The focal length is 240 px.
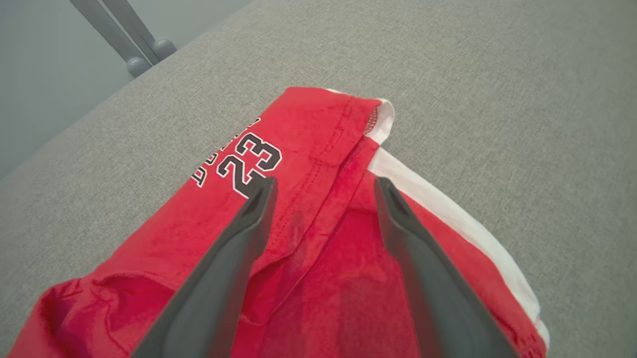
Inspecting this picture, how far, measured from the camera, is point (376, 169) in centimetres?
15.1

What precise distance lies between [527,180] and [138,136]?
0.313 m

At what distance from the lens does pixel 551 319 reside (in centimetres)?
13.6

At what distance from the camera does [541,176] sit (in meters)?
0.170

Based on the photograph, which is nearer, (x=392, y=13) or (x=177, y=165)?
(x=177, y=165)

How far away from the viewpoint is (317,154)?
147 millimetres

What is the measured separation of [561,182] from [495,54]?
0.130 meters

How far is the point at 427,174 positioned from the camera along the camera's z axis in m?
0.170

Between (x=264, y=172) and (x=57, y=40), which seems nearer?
(x=264, y=172)

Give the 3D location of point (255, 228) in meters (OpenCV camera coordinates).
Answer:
(-0.021, 0.019, 0.080)

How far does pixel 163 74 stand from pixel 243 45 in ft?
0.303

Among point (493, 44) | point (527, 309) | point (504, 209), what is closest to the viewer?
point (527, 309)

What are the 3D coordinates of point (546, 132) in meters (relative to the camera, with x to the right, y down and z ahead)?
(0.181, -0.031, 0.185)

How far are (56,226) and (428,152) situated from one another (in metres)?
0.289

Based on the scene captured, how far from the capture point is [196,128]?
205 millimetres

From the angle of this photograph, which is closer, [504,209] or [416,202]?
[416,202]

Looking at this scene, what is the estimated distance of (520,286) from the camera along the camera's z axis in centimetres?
11.4

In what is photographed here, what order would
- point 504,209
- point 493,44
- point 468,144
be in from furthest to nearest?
point 493,44 → point 468,144 → point 504,209

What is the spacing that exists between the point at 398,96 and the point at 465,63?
0.076 meters

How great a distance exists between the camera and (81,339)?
0.120 meters

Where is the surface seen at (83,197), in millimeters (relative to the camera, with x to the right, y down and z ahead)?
(-188, 20, 187)

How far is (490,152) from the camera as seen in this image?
0.580ft

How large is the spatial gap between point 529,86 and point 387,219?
0.220 m
